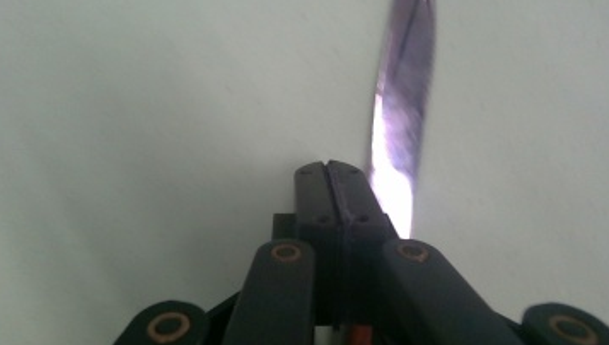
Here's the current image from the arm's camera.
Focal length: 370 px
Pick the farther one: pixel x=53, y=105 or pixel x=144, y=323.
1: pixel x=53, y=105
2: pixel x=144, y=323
1
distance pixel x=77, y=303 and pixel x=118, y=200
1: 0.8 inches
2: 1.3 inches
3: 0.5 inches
2
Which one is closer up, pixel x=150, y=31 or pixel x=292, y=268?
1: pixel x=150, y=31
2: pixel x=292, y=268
2
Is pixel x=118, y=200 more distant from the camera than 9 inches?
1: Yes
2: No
2
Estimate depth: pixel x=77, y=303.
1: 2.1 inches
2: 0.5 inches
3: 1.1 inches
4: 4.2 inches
4
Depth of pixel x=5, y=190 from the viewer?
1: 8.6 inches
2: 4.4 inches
2
